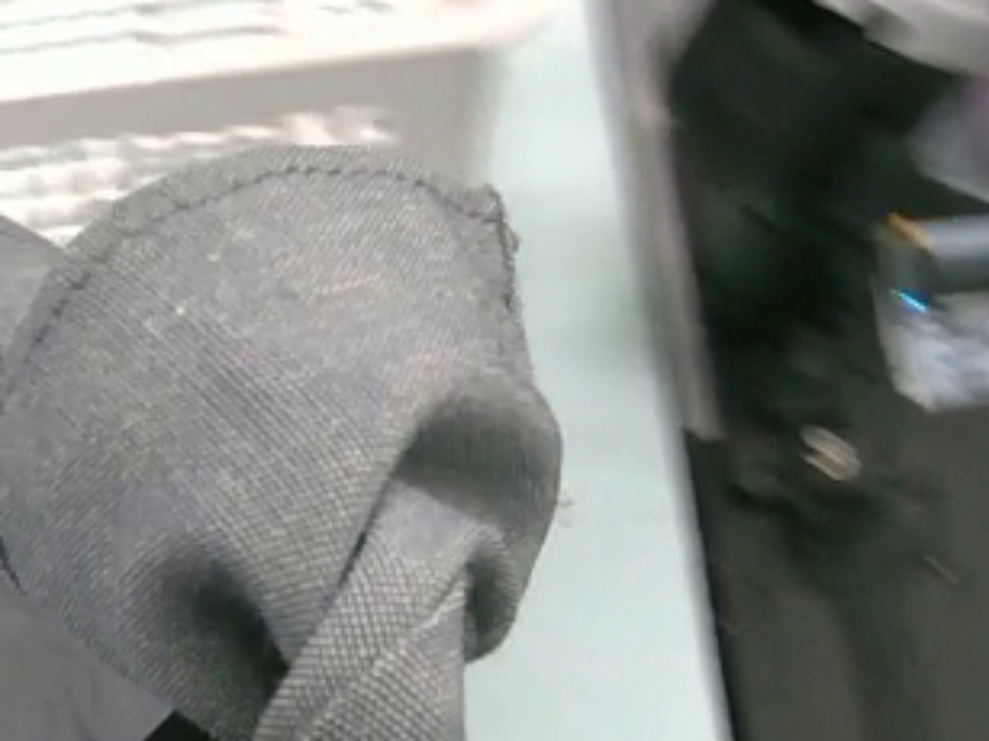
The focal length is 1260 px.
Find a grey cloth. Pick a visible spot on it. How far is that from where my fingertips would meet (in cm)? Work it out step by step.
Where the fingertips would meet: at (304, 640), depth ≈ 14.9 cm
Grey cloth: at (240, 433), depth ≈ 8.9 cm
Forward = object depth − fingertip depth = 8.9 − 14.9 = -6.0 cm
Right of the fingertips ≈ -0.4 cm
Down from the fingertips ≈ -2.2 cm
Distance = √(forward² + right² + down²) = √((-6.0)² + (-0.4)² + (-2.2)²) = 6.4 cm
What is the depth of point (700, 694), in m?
0.44
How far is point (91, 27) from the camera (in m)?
0.62
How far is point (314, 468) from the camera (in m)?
0.09
